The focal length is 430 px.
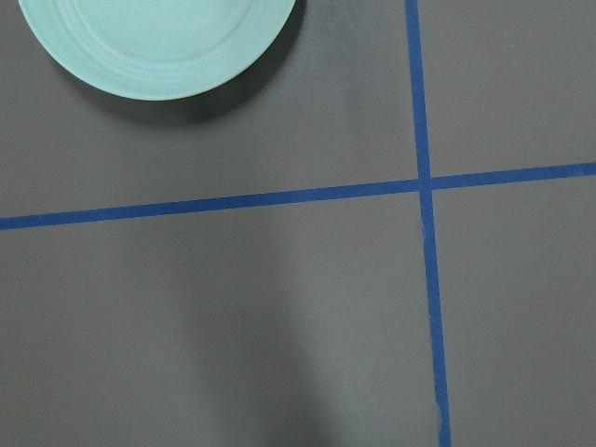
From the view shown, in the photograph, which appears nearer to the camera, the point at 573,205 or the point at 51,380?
the point at 573,205

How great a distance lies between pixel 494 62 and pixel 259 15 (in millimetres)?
194

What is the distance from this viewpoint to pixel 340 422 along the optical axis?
0.367 meters

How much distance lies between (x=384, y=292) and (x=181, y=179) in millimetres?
196

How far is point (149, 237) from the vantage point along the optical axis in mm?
368

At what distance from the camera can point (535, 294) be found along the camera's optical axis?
355 mm

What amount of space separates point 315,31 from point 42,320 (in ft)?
1.119

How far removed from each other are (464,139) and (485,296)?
131 millimetres

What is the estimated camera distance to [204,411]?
0.372 m

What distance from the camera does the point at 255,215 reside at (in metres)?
0.362

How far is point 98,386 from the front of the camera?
376 millimetres

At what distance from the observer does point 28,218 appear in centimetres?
37.1

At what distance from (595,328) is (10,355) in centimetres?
50.2

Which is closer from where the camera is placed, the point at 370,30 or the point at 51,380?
the point at 370,30

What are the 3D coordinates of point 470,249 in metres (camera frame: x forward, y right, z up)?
(0.355, 0.143, -0.023)

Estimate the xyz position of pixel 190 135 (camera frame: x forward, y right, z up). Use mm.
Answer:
(362, -91, 73)

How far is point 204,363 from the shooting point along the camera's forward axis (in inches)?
14.58

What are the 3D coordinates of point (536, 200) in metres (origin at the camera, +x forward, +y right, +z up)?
(0.351, 0.195, 0.017)

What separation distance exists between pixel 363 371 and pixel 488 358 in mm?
104

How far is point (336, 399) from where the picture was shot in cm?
36.6
